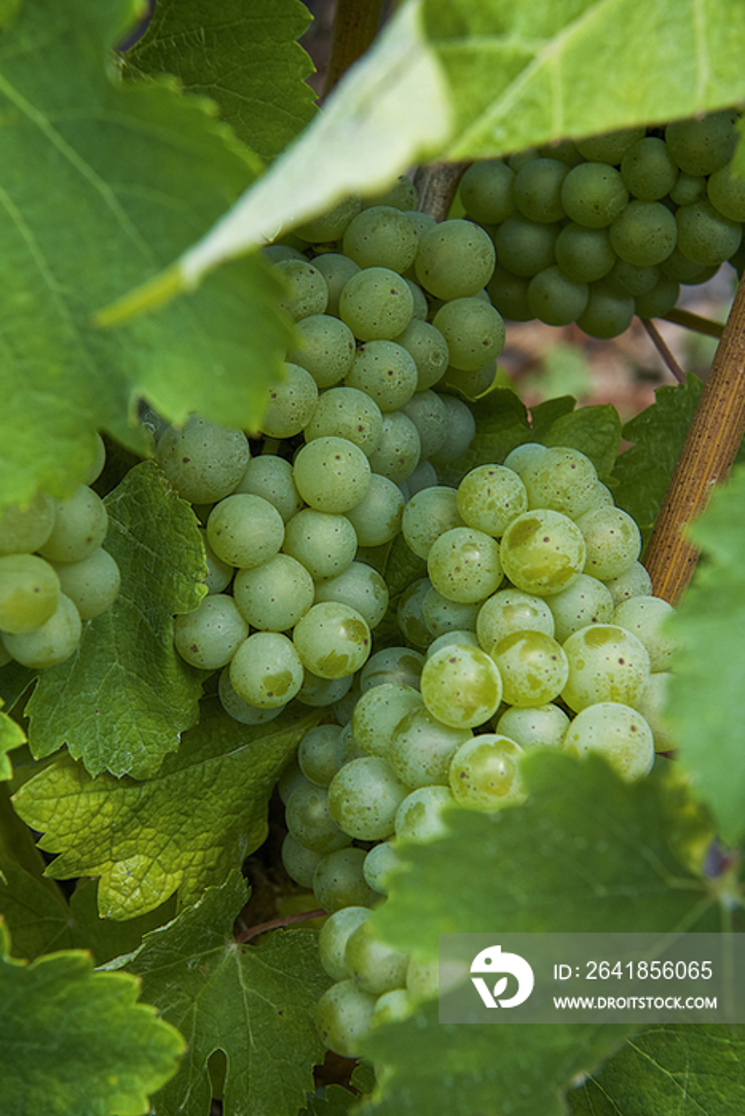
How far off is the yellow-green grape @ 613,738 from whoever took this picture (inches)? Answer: 7.6
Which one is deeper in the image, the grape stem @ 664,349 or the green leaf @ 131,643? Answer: grape stem
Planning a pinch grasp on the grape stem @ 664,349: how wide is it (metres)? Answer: 0.002
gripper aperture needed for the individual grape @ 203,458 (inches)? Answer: 0.5
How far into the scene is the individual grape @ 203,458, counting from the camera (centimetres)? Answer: 20.8
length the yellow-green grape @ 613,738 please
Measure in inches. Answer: 0.5
